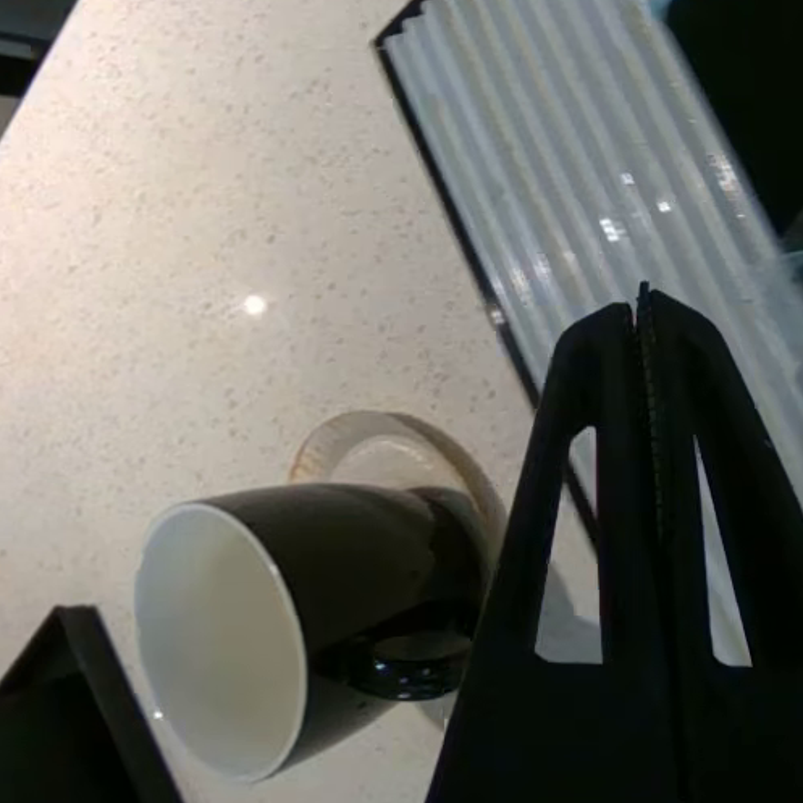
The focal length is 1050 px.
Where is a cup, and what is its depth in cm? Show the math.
Location: (307, 590)
Opposite edges: (291, 485), (338, 739)
Apparent size = √((338 - 291)² + (739 - 485)²) = 258 px
Actual size ≈ 8.0 cm
Depth = focal length × actual size / apparent size = 1050 × 8.0 / 258 = 32.6 cm
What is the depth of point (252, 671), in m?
0.33
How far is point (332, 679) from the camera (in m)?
0.31
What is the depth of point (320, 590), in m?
0.31
